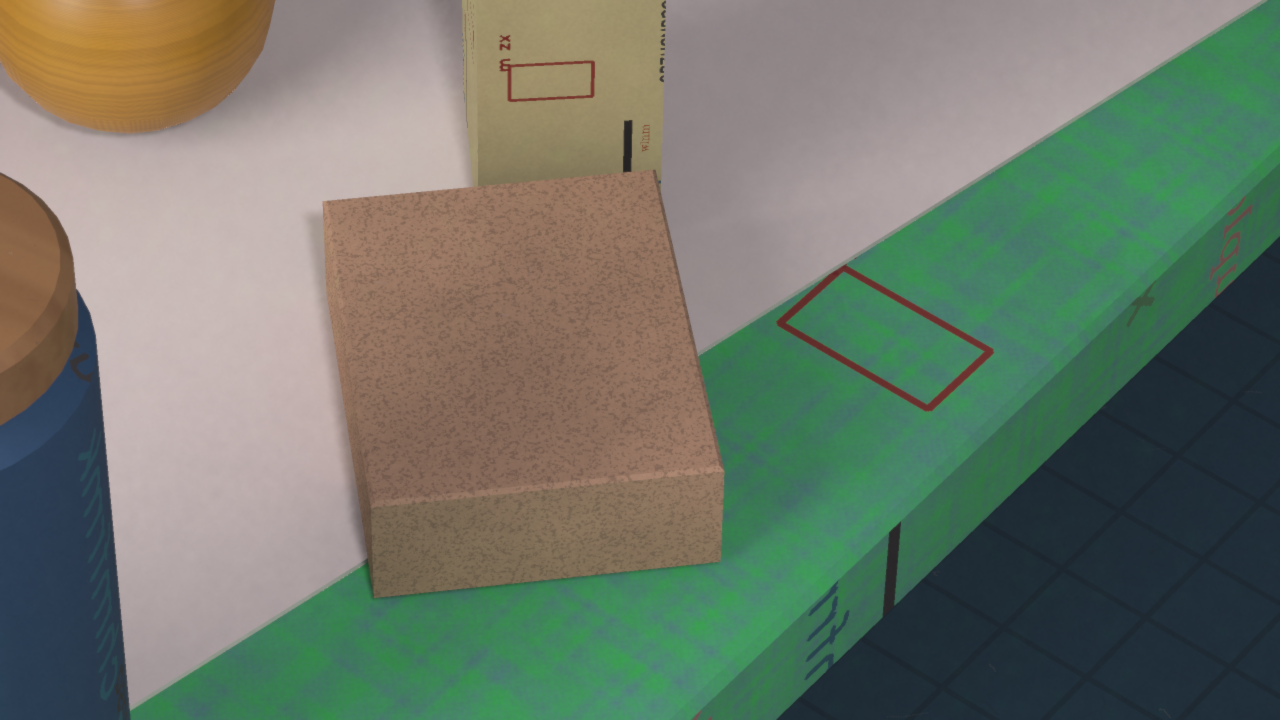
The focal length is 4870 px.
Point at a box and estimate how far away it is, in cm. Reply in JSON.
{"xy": [520, 384], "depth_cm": 91.7}
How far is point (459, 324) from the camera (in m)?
0.928
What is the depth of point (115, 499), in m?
0.931
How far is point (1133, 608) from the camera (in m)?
2.117
